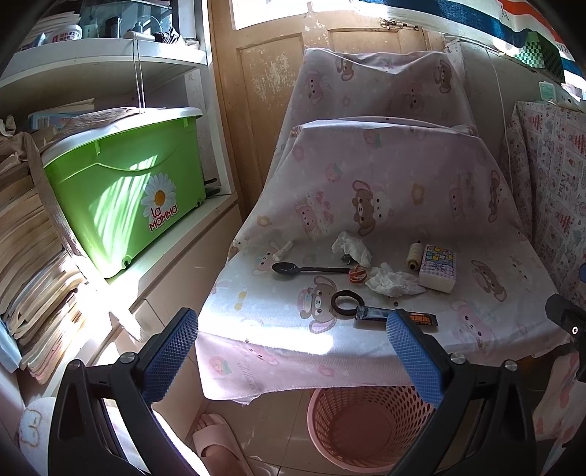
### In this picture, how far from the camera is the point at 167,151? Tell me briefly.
Estimated at 420 millimetres.

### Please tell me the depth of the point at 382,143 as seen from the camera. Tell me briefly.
I'd say 290 millimetres.

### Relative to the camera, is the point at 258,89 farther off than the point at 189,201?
Yes

